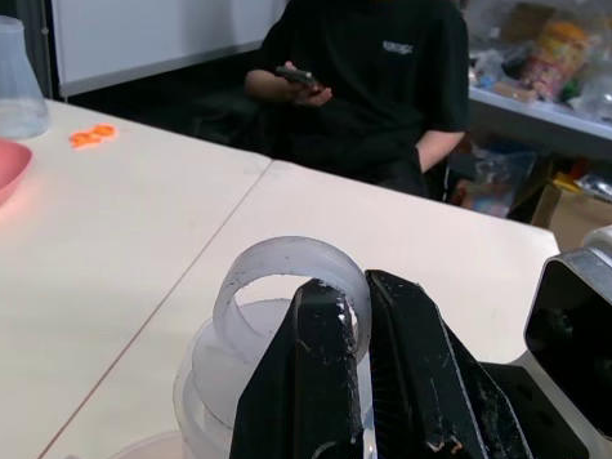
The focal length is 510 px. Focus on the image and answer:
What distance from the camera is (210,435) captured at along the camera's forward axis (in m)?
0.11

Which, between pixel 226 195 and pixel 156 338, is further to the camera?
pixel 226 195

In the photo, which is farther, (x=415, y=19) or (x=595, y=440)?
(x=415, y=19)

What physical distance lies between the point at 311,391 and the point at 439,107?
1194 millimetres

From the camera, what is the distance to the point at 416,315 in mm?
80

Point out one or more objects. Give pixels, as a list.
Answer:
- plunger (280, 292)

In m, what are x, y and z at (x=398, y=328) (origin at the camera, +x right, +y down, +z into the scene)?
(0.014, 0.015, 0.076)

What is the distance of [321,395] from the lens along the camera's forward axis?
2.51 inches

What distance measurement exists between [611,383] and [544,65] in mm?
1613

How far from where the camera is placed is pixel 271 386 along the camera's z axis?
0.07 meters

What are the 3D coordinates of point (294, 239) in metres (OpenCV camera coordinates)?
(-0.002, 0.002, 0.100)

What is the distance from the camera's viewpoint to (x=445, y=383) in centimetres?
6.6

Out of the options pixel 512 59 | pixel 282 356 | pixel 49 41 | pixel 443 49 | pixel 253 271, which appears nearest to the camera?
pixel 282 356

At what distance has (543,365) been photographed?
0.505ft

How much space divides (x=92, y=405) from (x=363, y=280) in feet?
0.99

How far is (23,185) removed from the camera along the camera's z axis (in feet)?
1.78

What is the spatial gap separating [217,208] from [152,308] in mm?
188

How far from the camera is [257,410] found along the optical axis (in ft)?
0.22
